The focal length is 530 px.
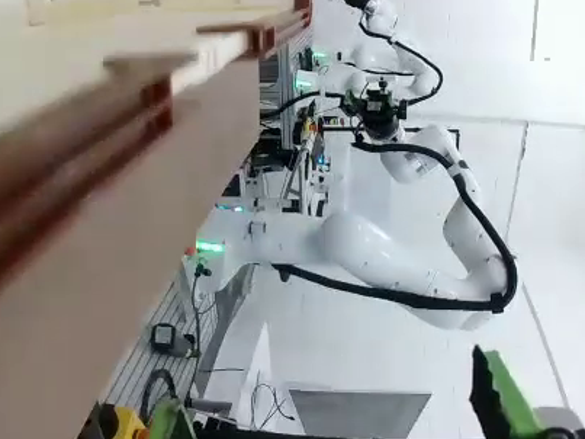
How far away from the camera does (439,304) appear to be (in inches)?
38.05

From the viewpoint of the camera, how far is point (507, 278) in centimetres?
96.3

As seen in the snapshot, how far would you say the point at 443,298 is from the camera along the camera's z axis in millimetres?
973

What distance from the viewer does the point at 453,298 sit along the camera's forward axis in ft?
3.20

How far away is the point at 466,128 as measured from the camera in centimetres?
350.0
